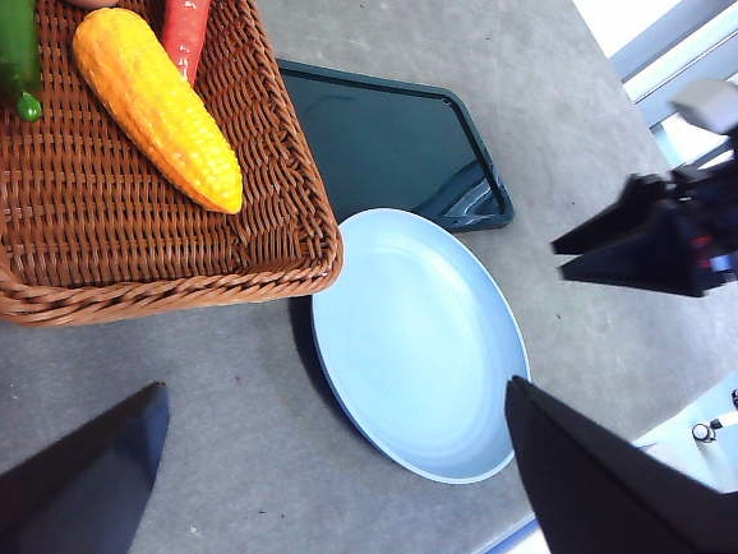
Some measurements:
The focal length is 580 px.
would the gripper's fingertips end up short of the yellow-orange corn near <123, 63> after going 370 mm forward? Format: JSON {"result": false}
Do the gripper's fingertips sit within 400 mm of the brown wicker basket near <64, 229>, measured in a straight line? Format: JSON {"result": true}
To keep away from the yellow-orange corn near <123, 63>, should the gripper head left or head right? Format: JSON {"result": "right"}
On screen, must the yellow-orange corn near <123, 63> move down or up to reach the brown wicker basket near <64, 229>? Format: JSON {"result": "down"}
